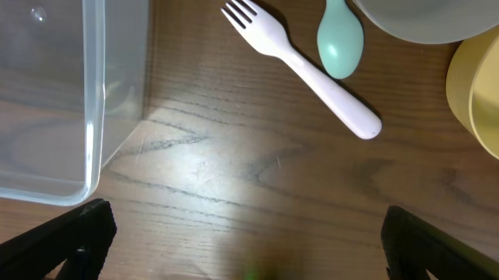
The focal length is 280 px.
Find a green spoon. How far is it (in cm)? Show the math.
Position in the image: (339, 31)
Edges: (320, 23), (359, 23)
Size in pixels = 359 - 320 = 39 px
Physical size ≈ 2.8 cm
Depth = focal length * physical size / size in pixels = 280 * 2.8 / 39 = 20.1 cm
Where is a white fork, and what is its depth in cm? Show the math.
Position in the image: (260, 29)
Edges: (233, 3), (373, 137)
Size in pixels = sqrt((373 - 233)^2 + (137 - 3)^2) = 194 px
Physical size ≈ 15.4 cm
Depth = focal length * physical size / size in pixels = 280 * 15.4 / 194 = 22.2 cm
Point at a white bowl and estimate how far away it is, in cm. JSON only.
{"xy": [432, 5], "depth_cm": 19.9}
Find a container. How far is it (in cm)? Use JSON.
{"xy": [58, 19], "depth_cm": 21.8}
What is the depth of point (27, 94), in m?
0.24
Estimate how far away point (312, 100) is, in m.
0.23
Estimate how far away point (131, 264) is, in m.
0.30
